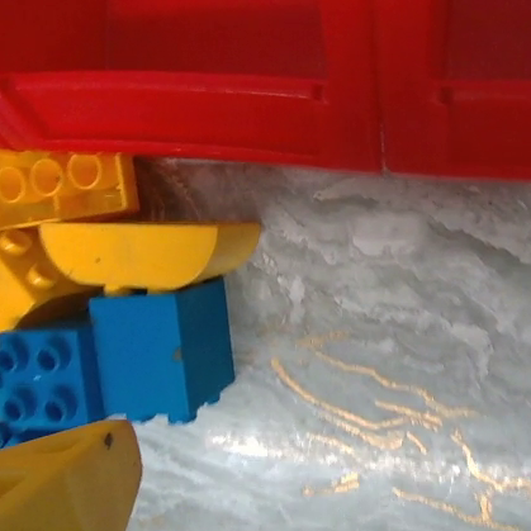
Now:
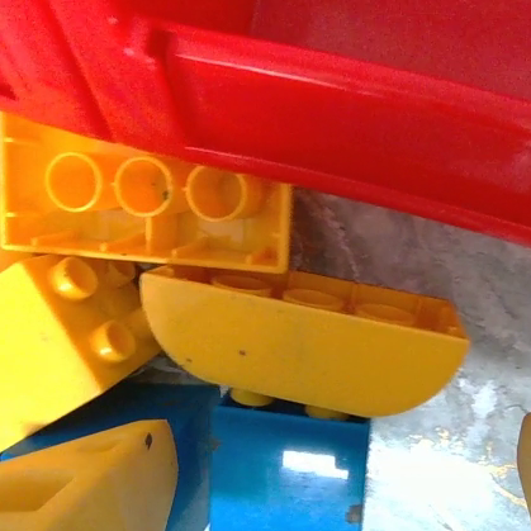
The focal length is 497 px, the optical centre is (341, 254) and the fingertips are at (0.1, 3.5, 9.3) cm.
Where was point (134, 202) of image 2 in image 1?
[43, 188]
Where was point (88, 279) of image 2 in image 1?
[23, 240]
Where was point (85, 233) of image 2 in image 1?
[22, 214]
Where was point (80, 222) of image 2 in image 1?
[19, 209]
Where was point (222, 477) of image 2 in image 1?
[101, 341]
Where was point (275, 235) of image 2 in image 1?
[118, 187]
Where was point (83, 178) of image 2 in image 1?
[15, 181]
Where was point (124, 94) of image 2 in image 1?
out of view
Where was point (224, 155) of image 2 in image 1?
[67, 141]
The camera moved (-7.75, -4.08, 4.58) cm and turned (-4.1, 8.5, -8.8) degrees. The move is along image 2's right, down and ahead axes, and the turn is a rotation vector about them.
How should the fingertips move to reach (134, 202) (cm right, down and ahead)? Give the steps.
Match in image 1: (43, 188)
Lens distortion: small
Corrected for the turn = (43, 188) rotated by (4.1, -8.5, 8.8) degrees = (-55, 85)
Disparity in x = -55 - 134 = -189 px
Pixels from centre = -55 - 341 = -396 px
Depth = (focal length × move right - pixels from centre × move ahead) / disparity = (497 × (-7.75) - (-396) × 4.58) / (-189) = (-3851.75 - (-1813.68)) / (-189) = -2038.07 / (-189) = 10.8 cm
Right of the camera = (x - centre x) × depth / focal length = (134 - 341) × 10.8 / 497 = -4.5 cm
Down from the camera = (y - centre y) × depth / focal length = (202 - 254) × 10.8 / 497 = -1.1 cm
Offset = (right, down, depth) - fingertips = (-4.5, -1.1, 10.8) - (0.1, 3.5, 9.3) = (-4.6, -4.6, 1.5) cm
Between the fingers? no
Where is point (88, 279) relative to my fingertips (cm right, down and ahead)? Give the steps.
Match in image 1: (23, 240)
Lens distortion: small
Corrected for the turn = (23, 240) rotated by (4.1, -8.5, 8.8) degrees = (-86, 140)
Disparity in x = -86 - 88 = -174 px
Pixels from centre = -86 - 341 = -427 px
Depth = (focal length × move right - pixels from centre × move ahead) / disparity = (497 × (-7.75) - (-427) × 4.58) / (-174) = (-3851.75 - (-1955.66)) / (-174) = -1896.09 / (-174) = 10.9 cm
Right of the camera = (x - centre x) × depth / focal length = (88 - 341) × 10.9 / 497 = -5.5 cm
Down from the camera = (y - centre y) × depth / focal length = (279 - 254) × 10.9 / 497 = 0.5 cm
Offset = (right, down, depth) - fingertips = (-5.5, 0.5, 10.9) - (0.1, 3.5, 9.3) = (-5.6, -3.0, 1.6) cm
Between the fingers? no
